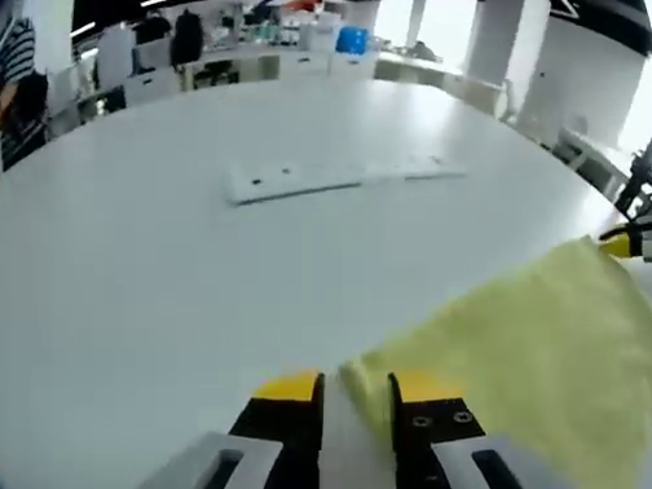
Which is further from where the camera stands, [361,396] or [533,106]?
[533,106]

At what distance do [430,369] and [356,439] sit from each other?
2.20 inches

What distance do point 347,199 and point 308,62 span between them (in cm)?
202.1

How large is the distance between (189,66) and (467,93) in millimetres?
2699

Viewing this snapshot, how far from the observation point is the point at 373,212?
0.783 feet

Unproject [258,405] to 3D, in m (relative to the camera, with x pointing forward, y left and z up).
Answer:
(0.080, 0.025, -0.054)

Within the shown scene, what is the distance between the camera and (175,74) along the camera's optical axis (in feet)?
4.57

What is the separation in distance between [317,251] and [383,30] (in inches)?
236.38

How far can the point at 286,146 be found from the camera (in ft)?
1.09

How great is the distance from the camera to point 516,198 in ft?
0.95

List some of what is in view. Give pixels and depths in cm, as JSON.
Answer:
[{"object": "long white strip", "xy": [343, 176], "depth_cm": 28.2}, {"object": "white round table", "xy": [123, 290], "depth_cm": 16.2}, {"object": "yellow garment", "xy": [537, 355], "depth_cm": 13.2}]

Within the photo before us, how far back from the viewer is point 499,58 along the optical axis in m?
2.61

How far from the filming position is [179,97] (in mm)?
596

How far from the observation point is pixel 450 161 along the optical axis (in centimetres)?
34.5

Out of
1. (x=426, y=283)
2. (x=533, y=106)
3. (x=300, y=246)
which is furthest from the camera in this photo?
(x=533, y=106)

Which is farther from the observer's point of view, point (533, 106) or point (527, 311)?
point (533, 106)

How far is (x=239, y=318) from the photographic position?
0.16 metres

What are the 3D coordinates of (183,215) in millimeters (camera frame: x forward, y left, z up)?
(225, 130, 27)
